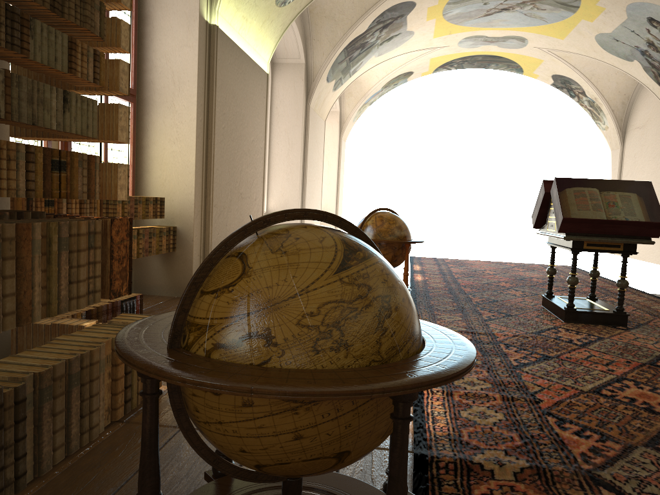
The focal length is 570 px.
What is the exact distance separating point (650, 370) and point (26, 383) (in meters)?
5.30

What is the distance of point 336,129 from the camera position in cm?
2344

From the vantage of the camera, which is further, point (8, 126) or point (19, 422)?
point (8, 126)

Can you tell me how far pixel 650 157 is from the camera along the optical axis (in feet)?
65.0

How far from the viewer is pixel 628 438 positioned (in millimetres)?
3745

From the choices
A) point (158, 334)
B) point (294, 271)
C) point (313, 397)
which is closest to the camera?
point (313, 397)

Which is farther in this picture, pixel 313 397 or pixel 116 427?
pixel 116 427

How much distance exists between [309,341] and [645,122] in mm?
22508

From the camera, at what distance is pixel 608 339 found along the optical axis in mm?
6767

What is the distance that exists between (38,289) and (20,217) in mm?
717

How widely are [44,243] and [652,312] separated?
344 inches

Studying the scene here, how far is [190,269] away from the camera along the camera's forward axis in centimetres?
829

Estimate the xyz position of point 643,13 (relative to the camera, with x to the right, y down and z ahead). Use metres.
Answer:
(8.15, -6.39, 14.86)

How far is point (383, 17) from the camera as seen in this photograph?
50.8ft

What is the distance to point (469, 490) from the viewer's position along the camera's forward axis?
296cm

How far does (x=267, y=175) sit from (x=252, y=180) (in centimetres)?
525

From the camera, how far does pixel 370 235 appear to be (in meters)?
8.33

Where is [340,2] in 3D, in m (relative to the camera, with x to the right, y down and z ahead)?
(0.27, -6.45, 14.40)

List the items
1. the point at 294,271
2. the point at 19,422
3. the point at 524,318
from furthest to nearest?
the point at 524,318 > the point at 19,422 > the point at 294,271

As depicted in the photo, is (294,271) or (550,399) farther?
(550,399)

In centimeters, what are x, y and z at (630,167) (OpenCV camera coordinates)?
(1134, -343, 2155)

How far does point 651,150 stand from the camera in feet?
64.9

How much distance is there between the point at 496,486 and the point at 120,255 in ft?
9.66
